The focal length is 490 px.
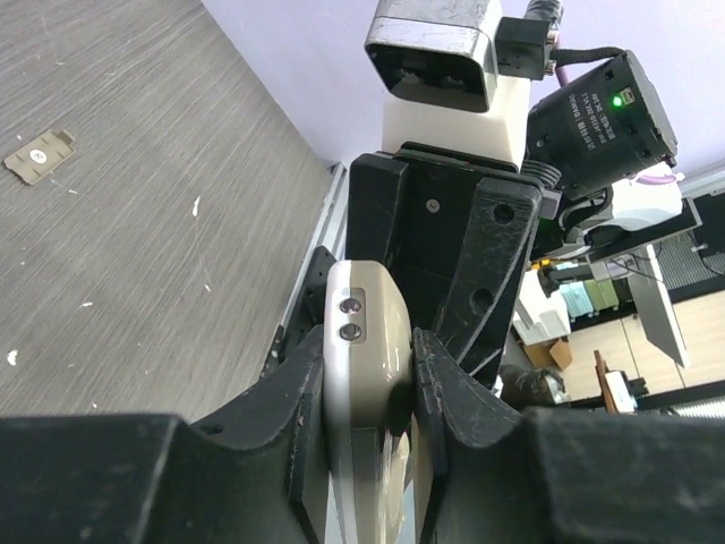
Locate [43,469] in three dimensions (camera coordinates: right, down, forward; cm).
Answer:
(-2.1, 1.3, 3.2)

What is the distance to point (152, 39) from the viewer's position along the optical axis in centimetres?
54.4

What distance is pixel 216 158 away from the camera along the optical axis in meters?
0.569

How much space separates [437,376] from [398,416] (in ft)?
0.070

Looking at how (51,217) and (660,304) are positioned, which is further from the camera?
(660,304)

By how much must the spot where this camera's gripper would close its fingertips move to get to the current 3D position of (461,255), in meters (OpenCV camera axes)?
(0.035, -0.025, 0.031)

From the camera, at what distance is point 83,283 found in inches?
15.04

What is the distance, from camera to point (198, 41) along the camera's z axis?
24.27 inches

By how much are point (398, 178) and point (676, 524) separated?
0.538 feet

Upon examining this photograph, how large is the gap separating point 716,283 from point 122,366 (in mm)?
4814

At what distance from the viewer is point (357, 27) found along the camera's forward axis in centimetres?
66.2

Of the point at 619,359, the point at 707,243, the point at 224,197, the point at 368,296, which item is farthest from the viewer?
the point at 619,359

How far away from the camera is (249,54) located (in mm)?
699

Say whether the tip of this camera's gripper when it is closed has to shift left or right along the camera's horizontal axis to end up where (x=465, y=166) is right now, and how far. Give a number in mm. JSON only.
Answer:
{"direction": "right", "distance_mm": 38}

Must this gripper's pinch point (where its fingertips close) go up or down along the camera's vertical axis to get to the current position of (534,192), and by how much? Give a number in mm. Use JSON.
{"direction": "up", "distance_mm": 47}

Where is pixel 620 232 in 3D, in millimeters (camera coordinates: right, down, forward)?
(264, -40, 491)

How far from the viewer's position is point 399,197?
0.619 ft

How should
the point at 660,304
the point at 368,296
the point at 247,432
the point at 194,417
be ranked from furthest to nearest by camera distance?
the point at 660,304 → the point at 194,417 → the point at 368,296 → the point at 247,432

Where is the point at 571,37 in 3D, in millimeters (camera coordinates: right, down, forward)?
(280, -313, 642)

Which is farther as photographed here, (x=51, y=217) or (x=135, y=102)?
(x=135, y=102)

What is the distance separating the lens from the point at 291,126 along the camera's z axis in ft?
2.423

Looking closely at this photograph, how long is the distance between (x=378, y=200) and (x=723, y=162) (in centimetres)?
79.2

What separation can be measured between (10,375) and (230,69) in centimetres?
47.6

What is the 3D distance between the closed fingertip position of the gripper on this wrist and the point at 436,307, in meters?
0.064

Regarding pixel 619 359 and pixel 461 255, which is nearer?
pixel 461 255

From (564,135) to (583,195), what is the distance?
0.035 m

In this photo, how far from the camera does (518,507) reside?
0.043 meters
